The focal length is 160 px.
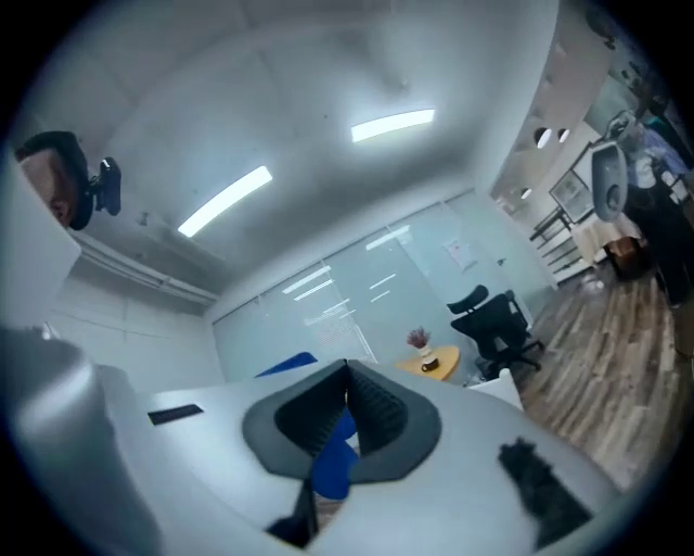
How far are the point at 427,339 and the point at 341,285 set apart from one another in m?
1.24

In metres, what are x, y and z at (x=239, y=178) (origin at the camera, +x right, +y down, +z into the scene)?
(-1.094, -1.001, 1.278)

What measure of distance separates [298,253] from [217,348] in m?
2.05

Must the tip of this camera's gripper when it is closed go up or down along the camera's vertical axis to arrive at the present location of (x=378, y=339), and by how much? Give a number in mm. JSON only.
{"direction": "down", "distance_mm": 651}

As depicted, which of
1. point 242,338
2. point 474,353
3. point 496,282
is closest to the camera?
point 474,353

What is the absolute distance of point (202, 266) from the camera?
90.12 inches

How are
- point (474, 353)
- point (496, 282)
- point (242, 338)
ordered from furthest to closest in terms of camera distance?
point (242, 338), point (496, 282), point (474, 353)

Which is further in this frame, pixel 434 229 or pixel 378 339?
pixel 434 229

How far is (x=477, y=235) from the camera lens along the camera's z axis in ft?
6.90

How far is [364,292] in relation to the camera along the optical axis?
81.16 inches

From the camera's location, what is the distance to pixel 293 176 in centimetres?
222.0

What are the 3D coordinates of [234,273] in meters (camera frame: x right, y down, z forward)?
(-1.986, -0.117, 2.479)

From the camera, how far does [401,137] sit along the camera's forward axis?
223.6 centimetres

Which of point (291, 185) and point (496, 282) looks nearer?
point (496, 282)

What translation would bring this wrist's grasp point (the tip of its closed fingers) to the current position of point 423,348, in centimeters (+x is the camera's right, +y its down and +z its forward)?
(65.6, 54.8, 120.2)

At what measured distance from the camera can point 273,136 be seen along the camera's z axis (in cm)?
164.3

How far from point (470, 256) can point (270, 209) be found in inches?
125.68

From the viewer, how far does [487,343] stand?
1174mm

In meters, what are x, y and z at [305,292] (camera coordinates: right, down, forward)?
(-0.607, 0.175, 2.177)

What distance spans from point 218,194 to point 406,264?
2326 millimetres

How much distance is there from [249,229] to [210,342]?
2.03 metres

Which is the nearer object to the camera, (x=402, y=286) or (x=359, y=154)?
(x=402, y=286)

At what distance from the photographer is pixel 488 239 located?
81.02 inches

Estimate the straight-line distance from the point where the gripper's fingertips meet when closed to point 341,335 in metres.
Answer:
1.93

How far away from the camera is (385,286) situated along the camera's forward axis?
2.05m

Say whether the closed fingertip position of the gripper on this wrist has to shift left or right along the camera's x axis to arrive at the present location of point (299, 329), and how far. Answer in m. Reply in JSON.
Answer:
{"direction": "left", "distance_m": 0.641}

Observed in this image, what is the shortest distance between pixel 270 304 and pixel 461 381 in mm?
2695
